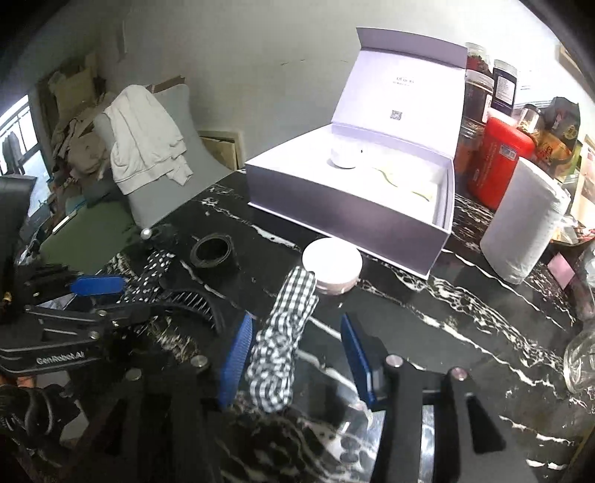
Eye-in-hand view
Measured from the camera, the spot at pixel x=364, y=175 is 32.4 cm away.
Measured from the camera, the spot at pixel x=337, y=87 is 51.1 cm away.
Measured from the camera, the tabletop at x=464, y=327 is 15.6 cm away.
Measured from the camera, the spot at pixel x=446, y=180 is 27.1 cm away.
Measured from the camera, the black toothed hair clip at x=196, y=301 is 16.3 cm away.
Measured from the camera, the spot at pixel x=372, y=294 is 18.7 cm away.
